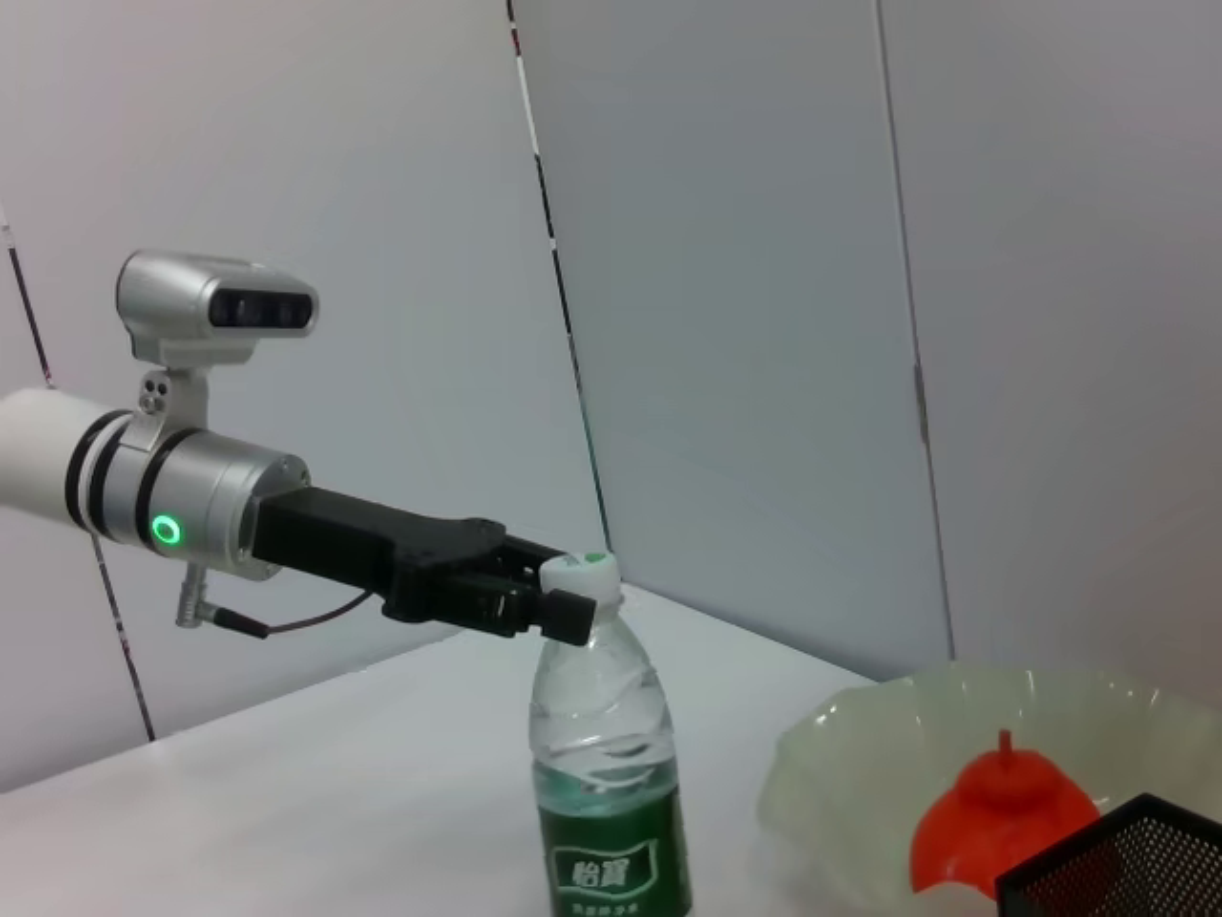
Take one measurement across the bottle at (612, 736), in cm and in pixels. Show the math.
Actual size ≈ 5.7 cm
Opposite edges: (530, 746), (672, 730)
Size in pixels = √((672 − 530)² + (746 − 730)²) = 143 px
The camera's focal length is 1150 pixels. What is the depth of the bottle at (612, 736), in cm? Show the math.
Distance from the camera = focal length × actual size / size in pixels = 1150 × 5.7 / 143 = 45.8 cm
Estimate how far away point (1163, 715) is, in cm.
56.3
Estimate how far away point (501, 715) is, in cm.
81.5
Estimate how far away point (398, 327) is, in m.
0.95
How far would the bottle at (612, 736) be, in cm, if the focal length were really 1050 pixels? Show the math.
Distance from the camera = focal length × actual size / size in pixels = 1050 × 5.7 / 143 = 41.9 cm
